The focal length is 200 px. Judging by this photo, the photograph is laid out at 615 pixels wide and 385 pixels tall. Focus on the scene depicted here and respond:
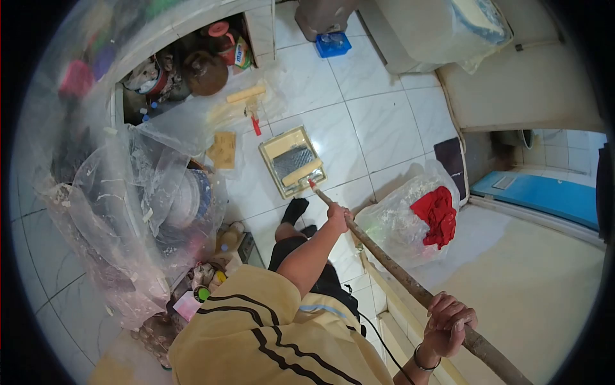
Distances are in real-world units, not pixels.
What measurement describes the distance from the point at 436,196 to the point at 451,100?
91.5 centimetres

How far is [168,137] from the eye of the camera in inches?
28.46

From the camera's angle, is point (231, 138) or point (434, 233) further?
point (231, 138)

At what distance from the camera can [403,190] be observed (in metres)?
0.922

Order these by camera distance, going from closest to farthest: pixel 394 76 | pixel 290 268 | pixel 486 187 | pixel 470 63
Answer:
pixel 290 268 < pixel 470 63 < pixel 394 76 < pixel 486 187

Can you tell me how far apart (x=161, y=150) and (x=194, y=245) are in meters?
0.542

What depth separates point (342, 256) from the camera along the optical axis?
1.345 meters

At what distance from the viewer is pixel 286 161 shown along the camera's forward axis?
112.0 cm

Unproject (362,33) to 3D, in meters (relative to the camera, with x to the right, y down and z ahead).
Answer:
(0.357, -1.116, 1.018)

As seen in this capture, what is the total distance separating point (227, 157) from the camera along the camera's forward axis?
1086mm

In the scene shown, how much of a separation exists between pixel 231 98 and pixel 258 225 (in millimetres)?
785

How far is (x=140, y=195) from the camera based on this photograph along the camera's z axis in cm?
55.7

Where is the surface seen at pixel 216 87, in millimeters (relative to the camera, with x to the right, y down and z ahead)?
(-549, -611, 931)

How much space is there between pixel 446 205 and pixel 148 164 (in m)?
1.413

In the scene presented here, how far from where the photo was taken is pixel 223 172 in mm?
1095

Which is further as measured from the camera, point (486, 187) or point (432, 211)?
point (486, 187)

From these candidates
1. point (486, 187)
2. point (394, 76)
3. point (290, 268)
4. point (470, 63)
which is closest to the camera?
point (290, 268)

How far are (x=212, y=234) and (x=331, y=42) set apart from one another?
126.9 centimetres

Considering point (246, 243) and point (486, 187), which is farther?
point (486, 187)

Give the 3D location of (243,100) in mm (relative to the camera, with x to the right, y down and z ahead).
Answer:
(-408, -560, 1051)

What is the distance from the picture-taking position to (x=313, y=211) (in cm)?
118.9

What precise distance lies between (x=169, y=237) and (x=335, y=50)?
4.493 ft

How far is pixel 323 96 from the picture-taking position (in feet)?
3.656
